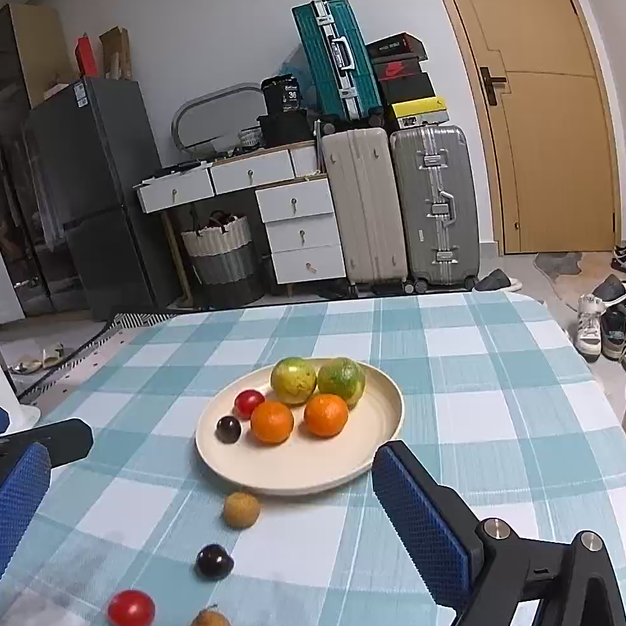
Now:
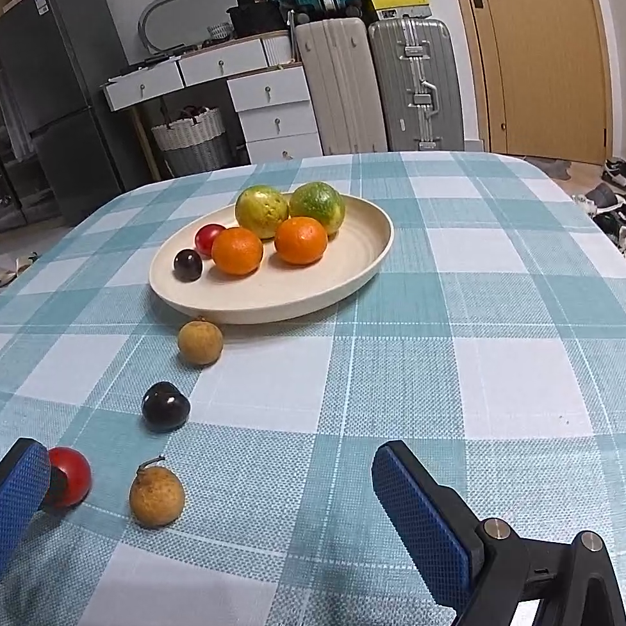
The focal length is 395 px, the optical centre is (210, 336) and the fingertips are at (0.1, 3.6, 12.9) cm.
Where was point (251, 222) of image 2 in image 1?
[284, 392]
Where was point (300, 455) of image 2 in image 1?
[315, 604]
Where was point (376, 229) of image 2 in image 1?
[390, 402]
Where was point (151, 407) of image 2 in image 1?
[204, 563]
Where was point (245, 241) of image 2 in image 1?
[280, 417]
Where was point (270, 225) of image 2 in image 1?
[300, 395]
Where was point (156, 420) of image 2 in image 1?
[206, 572]
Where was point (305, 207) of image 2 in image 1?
[332, 384]
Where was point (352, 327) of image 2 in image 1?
[362, 498]
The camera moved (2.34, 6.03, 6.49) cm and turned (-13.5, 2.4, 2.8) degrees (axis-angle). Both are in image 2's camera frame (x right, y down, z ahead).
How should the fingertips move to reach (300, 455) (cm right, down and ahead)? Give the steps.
Same point in image 1: (315, 604)
Lens distortion: too large to triangulate
Estimated depth ≈ 18.2 cm
Right of the camera ≈ 4.4 cm
Down from the camera ≈ 5.8 cm
From the fingertips = (right, down, depth) - fingertips = (4.4, 5.8, 18.2) - (0.1, 3.6, 12.9) = (4.3, 2.2, 5.3) cm
Between the fingers? no
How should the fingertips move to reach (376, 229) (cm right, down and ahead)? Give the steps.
Same point in image 1: (390, 402)
Lens distortion: too large to triangulate
Estimated depth ≈ 30.2 cm
Right of the camera ≈ 13.9 cm
Down from the camera ≈ -9.0 cm
From the fingertips = (right, down, depth) - fingertips = (13.9, -9.0, 30.2) - (0.1, 3.6, 12.9) = (13.8, -12.6, 17.3) cm
Between the fingers? no
